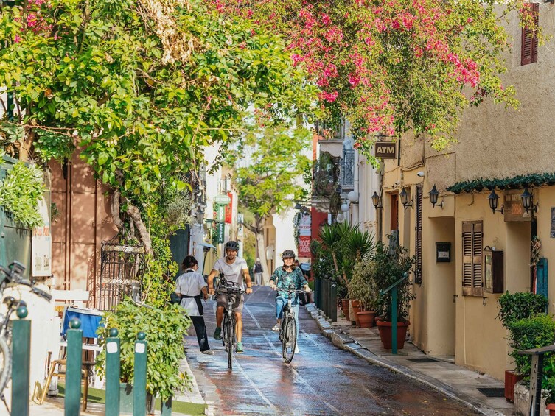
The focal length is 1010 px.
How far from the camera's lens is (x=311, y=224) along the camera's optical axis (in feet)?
192

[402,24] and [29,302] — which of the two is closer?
[29,302]

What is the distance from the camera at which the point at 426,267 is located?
69.6 feet

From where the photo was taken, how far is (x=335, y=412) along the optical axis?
12.0 m

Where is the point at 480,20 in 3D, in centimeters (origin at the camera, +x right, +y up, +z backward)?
(310, 286, -1545)

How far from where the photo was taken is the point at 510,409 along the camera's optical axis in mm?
13215

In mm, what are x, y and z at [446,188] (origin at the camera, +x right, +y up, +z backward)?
(3298, 389, -19755)

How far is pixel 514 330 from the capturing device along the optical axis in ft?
44.1

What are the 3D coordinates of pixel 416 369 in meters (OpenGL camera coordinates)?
(2.40, -2.79, -17.50)

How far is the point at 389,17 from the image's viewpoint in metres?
14.6

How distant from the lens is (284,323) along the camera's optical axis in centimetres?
1775

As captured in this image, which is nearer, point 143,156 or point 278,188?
point 143,156

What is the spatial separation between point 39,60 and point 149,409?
427cm

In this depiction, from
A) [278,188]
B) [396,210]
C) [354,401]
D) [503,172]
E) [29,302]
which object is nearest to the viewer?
[29,302]

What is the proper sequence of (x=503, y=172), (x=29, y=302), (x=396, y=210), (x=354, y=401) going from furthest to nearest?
(x=396, y=210) → (x=503, y=172) → (x=354, y=401) → (x=29, y=302)

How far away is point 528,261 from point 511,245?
0.37 m

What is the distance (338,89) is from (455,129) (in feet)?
13.2

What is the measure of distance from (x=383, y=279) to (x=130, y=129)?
1160 centimetres

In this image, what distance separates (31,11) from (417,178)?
1157 cm

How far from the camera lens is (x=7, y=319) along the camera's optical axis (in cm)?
716

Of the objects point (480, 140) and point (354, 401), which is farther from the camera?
point (480, 140)

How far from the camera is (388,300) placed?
21378mm

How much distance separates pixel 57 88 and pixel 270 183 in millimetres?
55418
